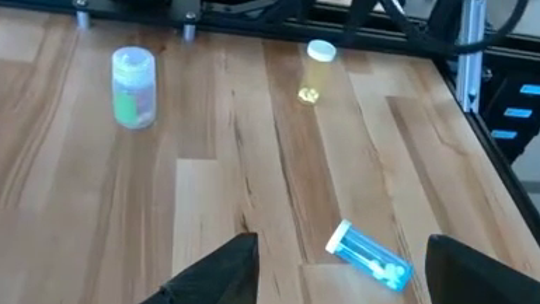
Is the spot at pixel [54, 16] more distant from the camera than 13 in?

Yes

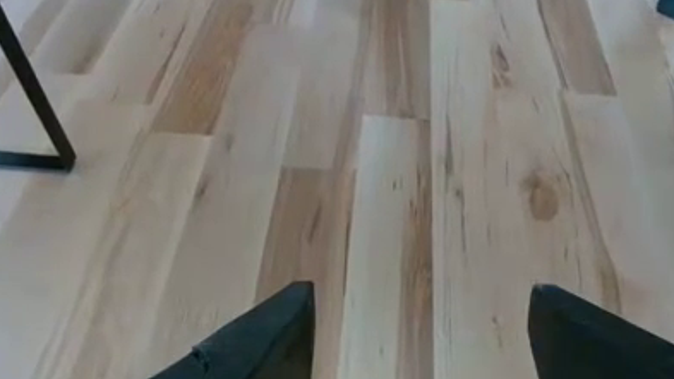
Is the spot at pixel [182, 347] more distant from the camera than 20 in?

No

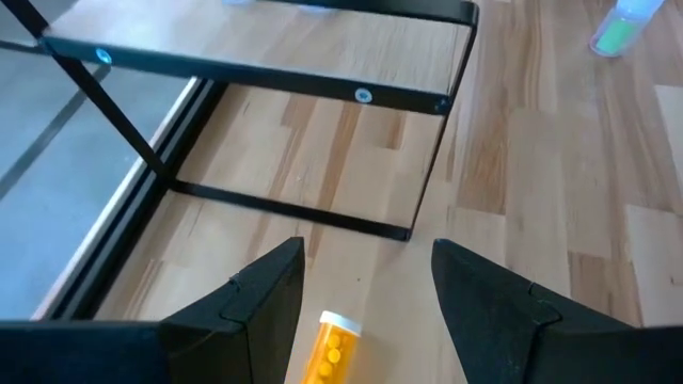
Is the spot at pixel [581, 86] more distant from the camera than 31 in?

No

